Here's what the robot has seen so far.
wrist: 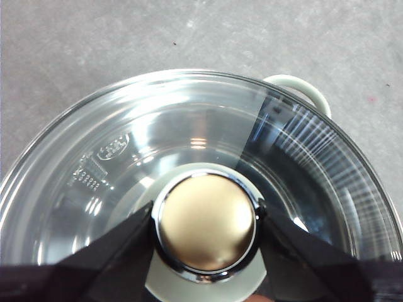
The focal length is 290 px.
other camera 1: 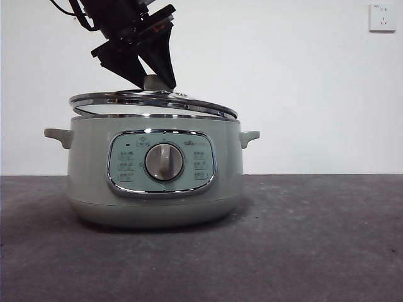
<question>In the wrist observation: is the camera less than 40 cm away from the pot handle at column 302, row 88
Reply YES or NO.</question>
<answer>YES.</answer>
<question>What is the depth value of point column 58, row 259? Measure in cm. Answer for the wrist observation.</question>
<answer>About 19.1 cm.</answer>
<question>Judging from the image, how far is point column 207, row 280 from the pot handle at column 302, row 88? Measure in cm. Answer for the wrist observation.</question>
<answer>About 19.0 cm.</answer>
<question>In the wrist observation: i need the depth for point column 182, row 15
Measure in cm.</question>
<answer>About 41.0 cm.</answer>
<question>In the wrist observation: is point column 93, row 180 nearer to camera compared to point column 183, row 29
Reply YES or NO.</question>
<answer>YES.</answer>
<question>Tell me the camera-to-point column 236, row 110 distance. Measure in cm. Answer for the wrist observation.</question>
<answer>About 22.7 cm.</answer>
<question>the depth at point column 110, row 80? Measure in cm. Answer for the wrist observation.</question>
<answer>About 36.5 cm.</answer>
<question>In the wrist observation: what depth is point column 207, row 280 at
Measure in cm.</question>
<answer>About 10.4 cm.</answer>
